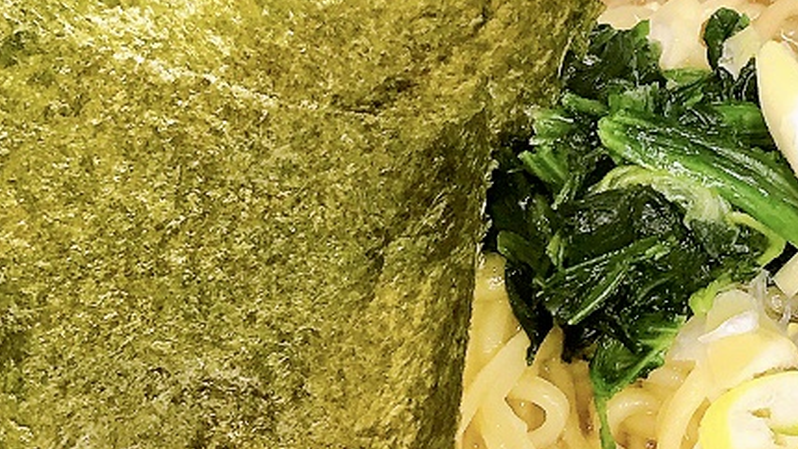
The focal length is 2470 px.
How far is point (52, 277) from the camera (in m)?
0.276
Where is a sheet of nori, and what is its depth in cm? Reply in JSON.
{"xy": [173, 444], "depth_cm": 27.5}
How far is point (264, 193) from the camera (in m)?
0.287
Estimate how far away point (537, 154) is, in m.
0.306
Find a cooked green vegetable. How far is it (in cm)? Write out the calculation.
Position in the image: (641, 199)
Opposite edges: (563, 344), (741, 17)
Apparent span = √((741 - 563)² + (344 - 17)²) = 372 px
Real span ≈ 4.6 cm
Distance = focal length × real span / apparent span = 2470 × 4.6 / 372 = 30.5 cm
